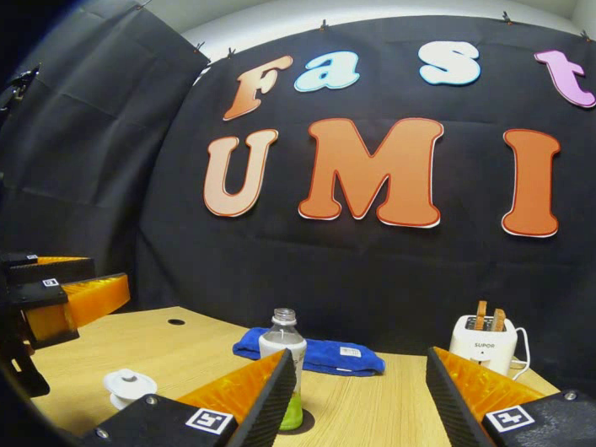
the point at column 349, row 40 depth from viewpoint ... 886 mm
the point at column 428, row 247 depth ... 561 mm
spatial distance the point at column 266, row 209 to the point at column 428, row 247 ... 465 mm
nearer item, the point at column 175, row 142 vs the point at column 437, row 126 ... the point at column 437, row 126
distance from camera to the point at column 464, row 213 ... 536 mm
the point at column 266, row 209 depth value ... 791 mm
